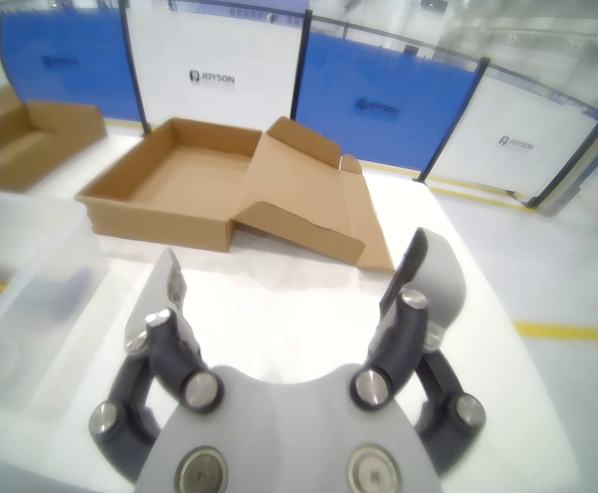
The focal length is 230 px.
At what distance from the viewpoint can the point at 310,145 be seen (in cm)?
53.2

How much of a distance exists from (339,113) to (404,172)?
1.009m

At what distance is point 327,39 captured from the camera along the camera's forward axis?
1720 mm

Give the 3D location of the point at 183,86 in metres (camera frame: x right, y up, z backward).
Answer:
(-0.993, 1.429, -2.030)

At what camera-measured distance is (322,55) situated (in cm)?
178.9

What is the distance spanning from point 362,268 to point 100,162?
0.569m

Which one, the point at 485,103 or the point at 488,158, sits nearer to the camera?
the point at 485,103

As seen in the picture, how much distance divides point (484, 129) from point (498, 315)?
2.688 m

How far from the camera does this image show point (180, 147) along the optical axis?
1.759 feet

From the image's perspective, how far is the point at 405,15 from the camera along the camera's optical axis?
1604 mm

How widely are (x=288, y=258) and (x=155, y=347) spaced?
284 mm

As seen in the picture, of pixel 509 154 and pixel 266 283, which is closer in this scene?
pixel 266 283

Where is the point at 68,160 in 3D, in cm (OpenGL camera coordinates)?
(-47.2, 17.0, -45.4)

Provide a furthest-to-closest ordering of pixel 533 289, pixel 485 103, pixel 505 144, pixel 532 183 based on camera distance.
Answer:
pixel 532 183 → pixel 505 144 → pixel 485 103 → pixel 533 289

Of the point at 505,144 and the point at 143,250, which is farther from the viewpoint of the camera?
the point at 505,144

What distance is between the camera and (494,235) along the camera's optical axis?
2.002m

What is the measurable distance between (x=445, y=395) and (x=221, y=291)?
0.273m

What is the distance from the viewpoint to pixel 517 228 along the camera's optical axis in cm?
216.5

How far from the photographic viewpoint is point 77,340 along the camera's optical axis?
9.19 inches

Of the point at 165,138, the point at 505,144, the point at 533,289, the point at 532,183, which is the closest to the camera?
the point at 165,138

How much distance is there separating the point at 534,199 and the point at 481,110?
1.539 metres

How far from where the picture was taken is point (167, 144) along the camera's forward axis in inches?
19.62

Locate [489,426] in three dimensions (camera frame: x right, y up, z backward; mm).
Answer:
(225, -210, -228)
